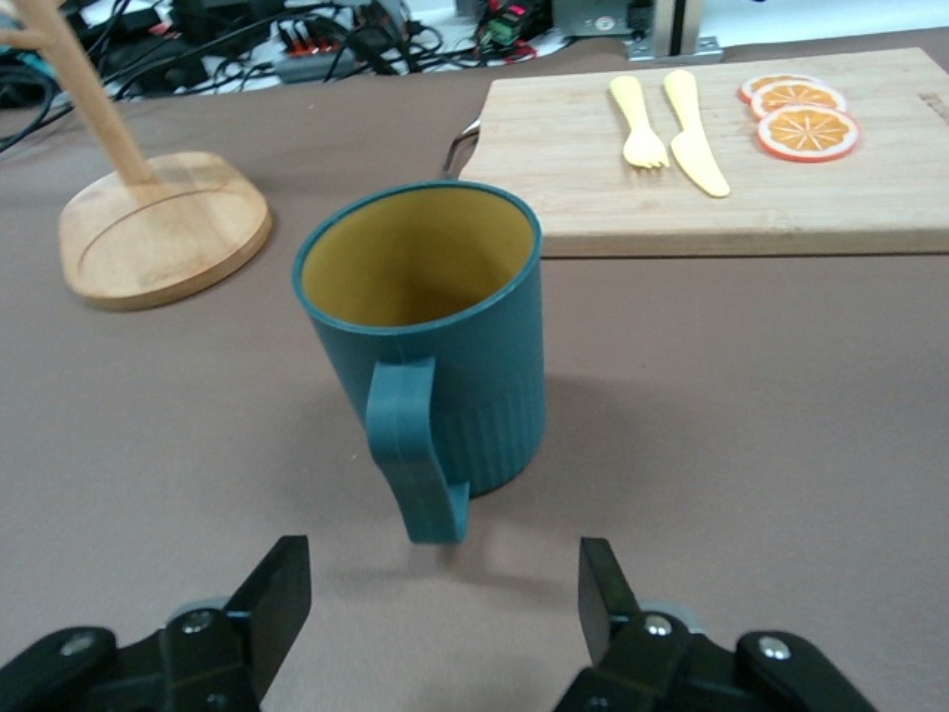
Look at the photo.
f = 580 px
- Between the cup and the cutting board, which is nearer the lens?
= cup
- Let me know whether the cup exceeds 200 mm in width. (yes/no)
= no
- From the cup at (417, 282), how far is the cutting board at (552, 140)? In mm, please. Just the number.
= 212
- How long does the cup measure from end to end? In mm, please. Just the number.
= 123
